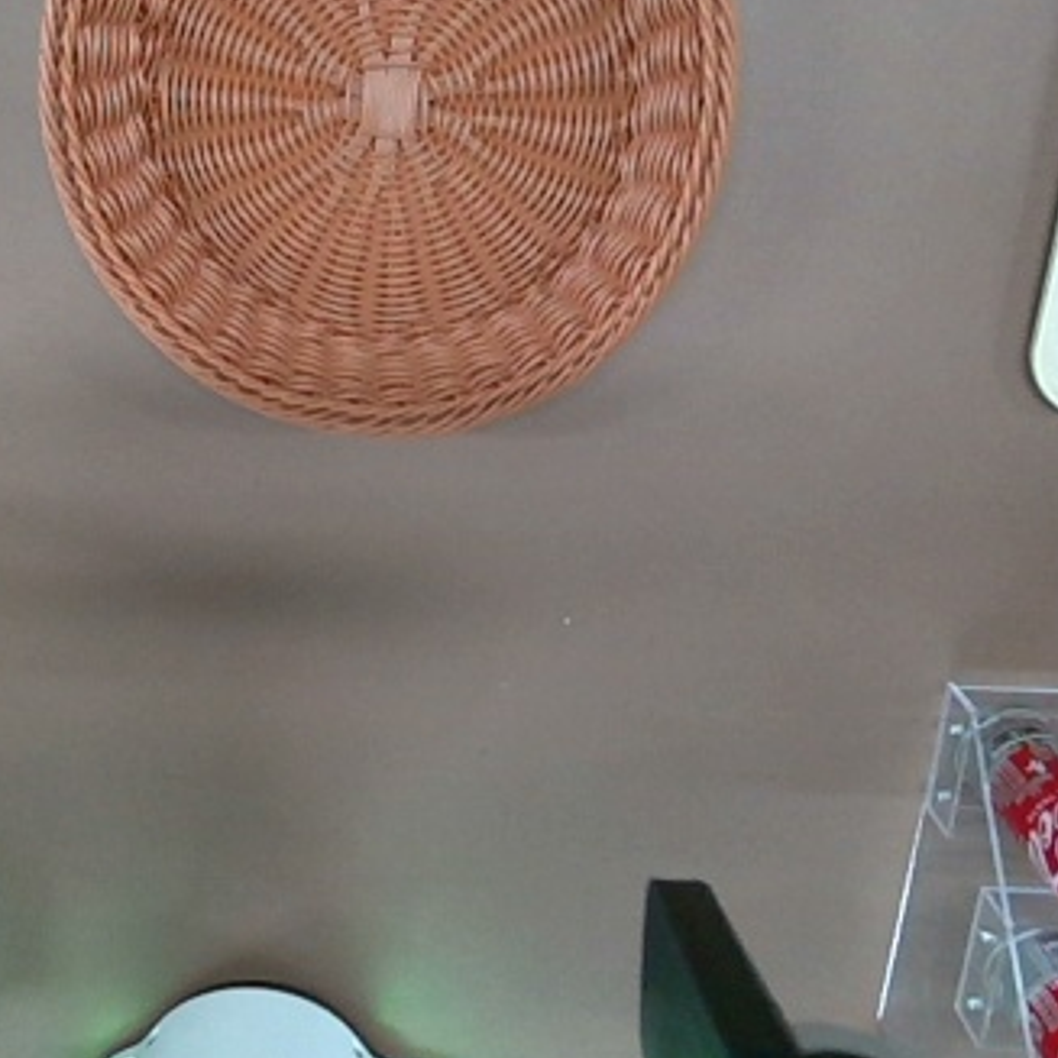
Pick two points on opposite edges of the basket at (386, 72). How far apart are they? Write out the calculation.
Physical size ≈ 29.0 cm
Edges: (43, 67), (736, 67)
Apparent size = 736 − 43 = 693 px
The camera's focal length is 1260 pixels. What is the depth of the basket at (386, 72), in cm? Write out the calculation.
Distance from the camera = focal length × physical size ÷ apparent size = 1260 × 29.0 ÷ 693 = 52.7 cm
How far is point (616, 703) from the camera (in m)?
0.675
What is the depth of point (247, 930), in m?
0.733
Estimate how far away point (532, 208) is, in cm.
57.8
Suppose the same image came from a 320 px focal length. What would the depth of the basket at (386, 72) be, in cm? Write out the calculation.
Distance from the camera = focal length × physical size ÷ apparent size = 320 × 29.0 ÷ 693 = 13.4 cm
